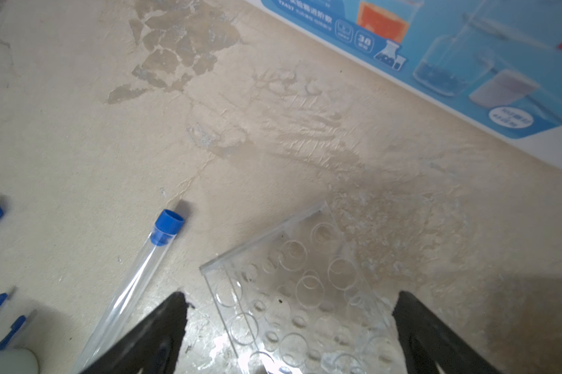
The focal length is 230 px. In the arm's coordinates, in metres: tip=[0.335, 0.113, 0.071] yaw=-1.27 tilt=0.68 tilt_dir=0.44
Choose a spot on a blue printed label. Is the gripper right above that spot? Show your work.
Blue printed label: at (462, 60)
Going straight down, the gripper lands at: (298, 280)
Offset right in the image ≈ 0.081 m
Offset up in the image ≈ 0.103 m
Image right, in the arm's axes = (cos(yaw), sin(yaw)) = (cos(-1.27), sin(-1.27)) = (0.296, -0.955)
Image up, in the arm's axes = (-sin(yaw), cos(yaw)) = (0.955, 0.296)
Move = offset right * image right + offset up * image up = 0.081 * (0.296, -0.955) + 0.103 * (0.955, 0.296) = (0.122, -0.047) m
Goal = tip + move = (0.335, 0.113) + (0.122, -0.047) = (0.457, 0.066) m
Length of the move = sqrt(0.122^2 + (-0.047)^2) = 0.131 m
Lined up (within 0.02 m)? 0.131 >= 0.02, so no
